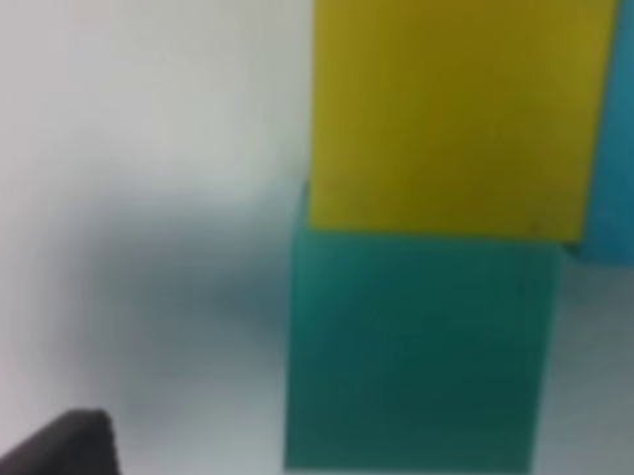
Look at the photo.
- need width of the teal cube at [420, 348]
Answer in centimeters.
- 4.0 cm.
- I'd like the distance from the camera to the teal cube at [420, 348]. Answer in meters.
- 0.123 m.
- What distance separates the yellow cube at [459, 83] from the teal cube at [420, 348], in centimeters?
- 4.1 cm.
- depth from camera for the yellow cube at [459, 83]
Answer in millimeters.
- 111 mm.
